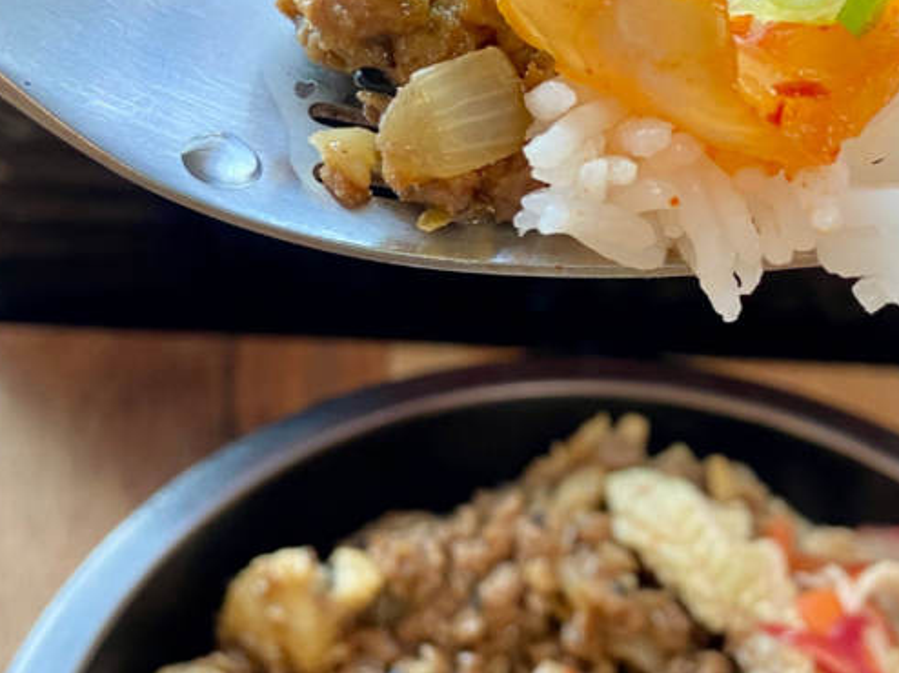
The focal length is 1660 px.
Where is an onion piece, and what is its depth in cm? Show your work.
Pixel: (454, 119)
Edge pixels: (384, 162), (517, 77)
Span in the image = sqrt((517 - 384)**2 + (162 - 77)**2) = 158 px
Actual span ~ 1.3 cm
Distance from the camera = focal length * actual span / span in the image = 1660 * 1.3 / 158 = 13.7 cm
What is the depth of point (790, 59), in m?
0.14
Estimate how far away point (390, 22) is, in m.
0.14
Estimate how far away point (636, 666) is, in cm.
19.6
